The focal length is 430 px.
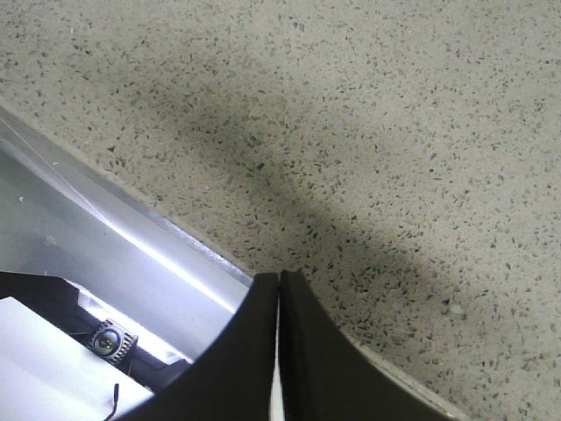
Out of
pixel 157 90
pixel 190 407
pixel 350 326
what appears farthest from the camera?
pixel 157 90

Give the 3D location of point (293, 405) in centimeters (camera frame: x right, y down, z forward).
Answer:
(0.3, 3.4, 7.3)

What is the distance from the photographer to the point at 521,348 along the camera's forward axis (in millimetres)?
178

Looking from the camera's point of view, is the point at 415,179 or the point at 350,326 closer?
the point at 350,326

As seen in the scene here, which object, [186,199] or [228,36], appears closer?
[186,199]

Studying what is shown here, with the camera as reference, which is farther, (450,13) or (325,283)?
(450,13)

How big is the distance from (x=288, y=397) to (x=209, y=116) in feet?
0.452

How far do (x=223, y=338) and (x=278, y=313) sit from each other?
0.017 meters

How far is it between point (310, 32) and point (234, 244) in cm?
11.8

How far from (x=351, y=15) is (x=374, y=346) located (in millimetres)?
164

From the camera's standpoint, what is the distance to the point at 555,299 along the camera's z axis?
18.7 cm

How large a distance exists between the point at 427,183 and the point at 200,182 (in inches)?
4.04

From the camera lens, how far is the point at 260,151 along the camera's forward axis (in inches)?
7.59

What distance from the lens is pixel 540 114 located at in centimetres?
21.9

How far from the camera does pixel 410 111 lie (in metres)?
0.211

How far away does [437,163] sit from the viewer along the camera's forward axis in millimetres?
203

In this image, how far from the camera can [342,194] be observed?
0.627 ft

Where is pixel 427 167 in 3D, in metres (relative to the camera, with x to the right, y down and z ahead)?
(0.070, -0.015, 0.202)

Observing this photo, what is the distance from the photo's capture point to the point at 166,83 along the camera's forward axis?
19.6 centimetres

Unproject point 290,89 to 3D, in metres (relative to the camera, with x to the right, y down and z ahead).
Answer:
(0.006, -0.053, 0.207)

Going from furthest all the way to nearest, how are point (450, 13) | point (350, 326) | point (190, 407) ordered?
point (450, 13) → point (350, 326) → point (190, 407)

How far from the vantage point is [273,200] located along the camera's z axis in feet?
0.609

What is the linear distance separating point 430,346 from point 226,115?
13.0 cm
